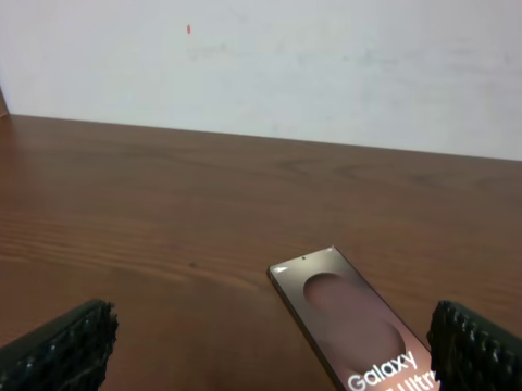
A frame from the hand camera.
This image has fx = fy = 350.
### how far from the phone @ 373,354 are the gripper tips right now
about 20.2 cm

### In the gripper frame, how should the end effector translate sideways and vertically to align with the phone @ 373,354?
right 7.3 cm, down 15.0 cm

